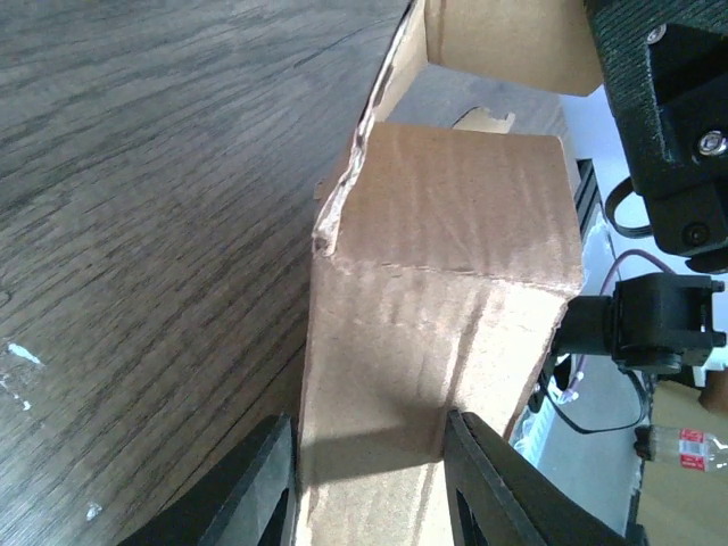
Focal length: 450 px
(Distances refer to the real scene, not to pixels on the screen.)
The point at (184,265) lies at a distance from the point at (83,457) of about 0.083 metres.
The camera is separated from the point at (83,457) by 0.163 metres.
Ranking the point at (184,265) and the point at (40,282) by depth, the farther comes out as the point at (184,265).
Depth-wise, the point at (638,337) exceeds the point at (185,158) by 0.201 metres.
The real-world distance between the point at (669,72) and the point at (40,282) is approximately 0.217 metres.
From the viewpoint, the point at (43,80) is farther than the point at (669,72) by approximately 0.027 metres.
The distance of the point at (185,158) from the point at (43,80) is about 0.056 metres.
